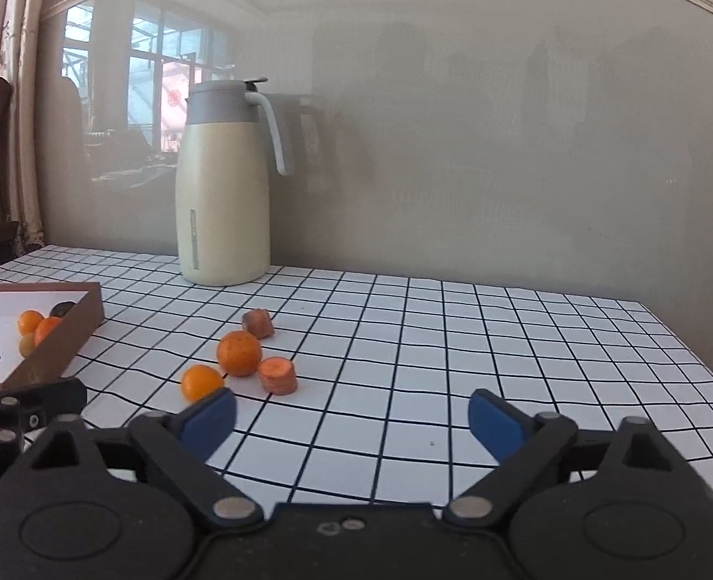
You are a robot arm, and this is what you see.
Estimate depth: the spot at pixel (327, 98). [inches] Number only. 21.5
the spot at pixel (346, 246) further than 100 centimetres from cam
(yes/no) no
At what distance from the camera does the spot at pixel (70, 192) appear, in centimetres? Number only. 67.9
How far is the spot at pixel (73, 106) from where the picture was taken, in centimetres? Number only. 61.5
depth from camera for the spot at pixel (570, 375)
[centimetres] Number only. 34.5
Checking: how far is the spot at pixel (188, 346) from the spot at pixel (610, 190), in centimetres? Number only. 60.6
